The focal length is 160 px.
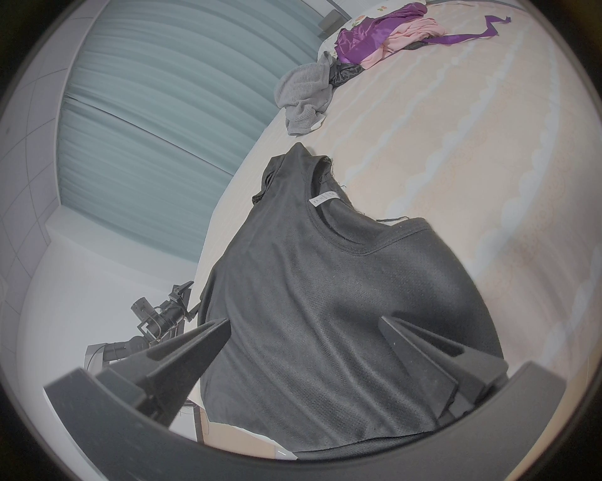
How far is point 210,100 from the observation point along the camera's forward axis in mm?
988

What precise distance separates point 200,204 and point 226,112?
104.9 centimetres

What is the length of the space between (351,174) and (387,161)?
1.83 inches

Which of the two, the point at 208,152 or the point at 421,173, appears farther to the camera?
the point at 208,152

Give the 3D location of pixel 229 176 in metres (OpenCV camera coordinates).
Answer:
(-0.735, -0.662, 1.534)

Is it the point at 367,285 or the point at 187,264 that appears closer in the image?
the point at 367,285

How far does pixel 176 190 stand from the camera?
4.896 ft

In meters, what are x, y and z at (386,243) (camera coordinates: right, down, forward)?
(0.068, 0.002, 0.120)

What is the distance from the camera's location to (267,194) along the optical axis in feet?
1.115

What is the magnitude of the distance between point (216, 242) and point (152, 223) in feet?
6.144

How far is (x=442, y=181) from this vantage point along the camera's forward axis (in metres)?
0.100

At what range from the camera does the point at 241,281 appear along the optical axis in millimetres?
305

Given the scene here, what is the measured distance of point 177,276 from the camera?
203.0 centimetres

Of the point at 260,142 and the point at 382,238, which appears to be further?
the point at 260,142

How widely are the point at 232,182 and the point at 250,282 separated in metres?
1.018

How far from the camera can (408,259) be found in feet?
0.338

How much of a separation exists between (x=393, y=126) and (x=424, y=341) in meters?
0.216

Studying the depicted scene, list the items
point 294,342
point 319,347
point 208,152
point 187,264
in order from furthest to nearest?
point 187,264, point 208,152, point 294,342, point 319,347

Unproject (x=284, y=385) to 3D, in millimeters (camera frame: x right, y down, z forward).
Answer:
(-16, 148, 131)

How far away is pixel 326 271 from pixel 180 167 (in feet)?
6.157

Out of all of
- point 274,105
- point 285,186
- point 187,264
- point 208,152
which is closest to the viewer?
point 285,186

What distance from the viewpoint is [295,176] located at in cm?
26.9

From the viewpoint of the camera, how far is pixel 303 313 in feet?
0.511
